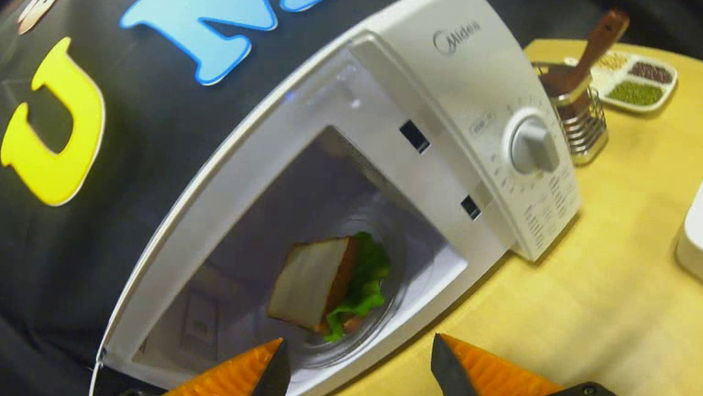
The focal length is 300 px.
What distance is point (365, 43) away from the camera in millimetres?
115

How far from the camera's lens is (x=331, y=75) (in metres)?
0.130

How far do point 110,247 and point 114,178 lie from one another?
0.506ft

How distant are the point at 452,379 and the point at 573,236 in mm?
209

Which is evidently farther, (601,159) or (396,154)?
(601,159)

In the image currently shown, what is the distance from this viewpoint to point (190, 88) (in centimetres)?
39.7

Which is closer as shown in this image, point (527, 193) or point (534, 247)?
point (527, 193)

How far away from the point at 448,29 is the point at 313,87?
7.2 centimetres

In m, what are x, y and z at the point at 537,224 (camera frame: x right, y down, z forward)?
(0.139, 0.019, 0.187)

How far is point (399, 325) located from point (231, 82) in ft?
1.496

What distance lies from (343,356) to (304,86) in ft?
0.875

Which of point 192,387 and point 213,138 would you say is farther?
point 213,138

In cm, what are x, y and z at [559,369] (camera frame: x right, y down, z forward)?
(16.4, 14.7, 14.5)

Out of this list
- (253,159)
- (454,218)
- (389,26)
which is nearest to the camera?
(389,26)

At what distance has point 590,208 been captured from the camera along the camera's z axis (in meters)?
0.216

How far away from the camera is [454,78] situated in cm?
12.1

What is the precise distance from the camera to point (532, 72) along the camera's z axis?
0.439ft

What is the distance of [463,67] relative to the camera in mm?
120

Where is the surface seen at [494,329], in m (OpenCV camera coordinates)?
(0.128, 0.130, 0.214)

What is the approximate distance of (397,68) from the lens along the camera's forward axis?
0.390ft

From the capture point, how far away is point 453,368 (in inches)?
4.01

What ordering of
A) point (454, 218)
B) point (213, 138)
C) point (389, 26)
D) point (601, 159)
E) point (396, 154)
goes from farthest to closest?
point (213, 138) → point (601, 159) → point (454, 218) → point (396, 154) → point (389, 26)

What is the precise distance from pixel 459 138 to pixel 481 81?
0.121 ft
